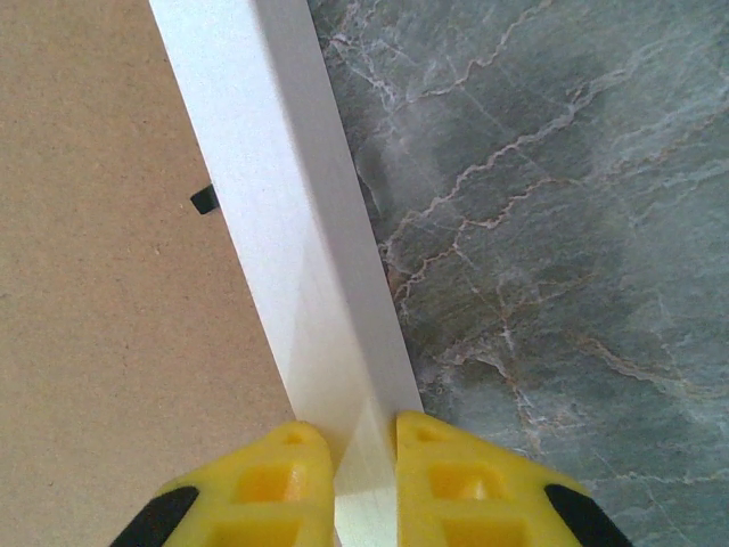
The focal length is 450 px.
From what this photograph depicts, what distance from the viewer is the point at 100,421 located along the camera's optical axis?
147 mm

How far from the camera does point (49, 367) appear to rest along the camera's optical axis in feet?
0.482

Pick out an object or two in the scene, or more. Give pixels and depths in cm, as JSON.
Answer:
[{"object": "white strip", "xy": [365, 456], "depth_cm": 8.5}]

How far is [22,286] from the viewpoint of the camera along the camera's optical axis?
139mm

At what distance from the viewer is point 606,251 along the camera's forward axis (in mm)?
87

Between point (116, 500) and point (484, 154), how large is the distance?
169 millimetres

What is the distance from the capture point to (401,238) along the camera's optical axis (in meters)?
0.099

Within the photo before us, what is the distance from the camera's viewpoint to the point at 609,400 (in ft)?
0.314

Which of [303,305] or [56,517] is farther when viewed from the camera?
[56,517]

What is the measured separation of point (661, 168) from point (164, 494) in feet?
0.322

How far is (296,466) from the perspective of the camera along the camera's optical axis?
71mm

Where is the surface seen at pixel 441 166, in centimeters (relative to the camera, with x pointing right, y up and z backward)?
(1.5, 2.1, -9.2)

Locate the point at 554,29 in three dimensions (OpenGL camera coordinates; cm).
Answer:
(3.3, 4.3, -7.9)

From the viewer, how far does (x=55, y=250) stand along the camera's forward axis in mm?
131

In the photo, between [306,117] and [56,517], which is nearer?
[306,117]

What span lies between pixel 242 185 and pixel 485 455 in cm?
6.1

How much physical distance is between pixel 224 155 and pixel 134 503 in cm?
14.0

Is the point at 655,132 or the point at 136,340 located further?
the point at 136,340
